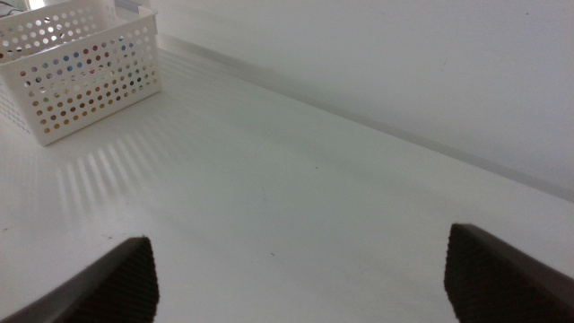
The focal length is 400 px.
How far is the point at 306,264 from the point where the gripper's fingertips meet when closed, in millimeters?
351

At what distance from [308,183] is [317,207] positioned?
0.048 m

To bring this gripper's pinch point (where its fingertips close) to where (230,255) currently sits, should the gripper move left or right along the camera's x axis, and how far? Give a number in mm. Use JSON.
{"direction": "left", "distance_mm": 65}

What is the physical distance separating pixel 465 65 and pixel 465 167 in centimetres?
14.8

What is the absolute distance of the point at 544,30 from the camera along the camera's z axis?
50.5 cm

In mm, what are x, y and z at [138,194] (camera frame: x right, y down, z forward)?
(-191, 41, 545)

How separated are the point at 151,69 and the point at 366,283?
0.533m

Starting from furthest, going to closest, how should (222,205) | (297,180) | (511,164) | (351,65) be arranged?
(351,65)
(511,164)
(297,180)
(222,205)

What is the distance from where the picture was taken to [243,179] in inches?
22.39

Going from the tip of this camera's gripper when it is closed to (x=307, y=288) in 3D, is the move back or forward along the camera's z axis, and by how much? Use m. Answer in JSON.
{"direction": "forward", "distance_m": 0.316}

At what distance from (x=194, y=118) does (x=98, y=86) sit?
0.159 meters

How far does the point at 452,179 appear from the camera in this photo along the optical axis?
58.1 centimetres

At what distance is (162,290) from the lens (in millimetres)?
431

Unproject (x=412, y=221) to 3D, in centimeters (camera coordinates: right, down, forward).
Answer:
(16.7, 7.3, 51.6)

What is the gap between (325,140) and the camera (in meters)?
0.647

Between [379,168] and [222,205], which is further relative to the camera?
[379,168]

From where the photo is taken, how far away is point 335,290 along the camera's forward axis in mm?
434

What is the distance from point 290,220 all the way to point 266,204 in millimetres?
42

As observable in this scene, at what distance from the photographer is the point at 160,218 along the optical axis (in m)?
0.511

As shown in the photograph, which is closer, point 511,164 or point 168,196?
point 168,196

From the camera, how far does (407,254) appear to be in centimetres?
47.4

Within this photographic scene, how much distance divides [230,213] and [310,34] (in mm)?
369

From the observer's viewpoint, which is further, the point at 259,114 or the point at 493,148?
the point at 259,114

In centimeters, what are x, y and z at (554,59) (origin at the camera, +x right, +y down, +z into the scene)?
(34.6, -13.1, 51.2)

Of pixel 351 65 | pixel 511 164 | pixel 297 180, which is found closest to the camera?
pixel 297 180

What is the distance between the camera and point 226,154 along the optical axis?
0.613 m

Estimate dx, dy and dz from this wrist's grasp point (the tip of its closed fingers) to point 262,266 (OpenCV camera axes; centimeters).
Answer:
(-2.8, 8.4, 33.7)
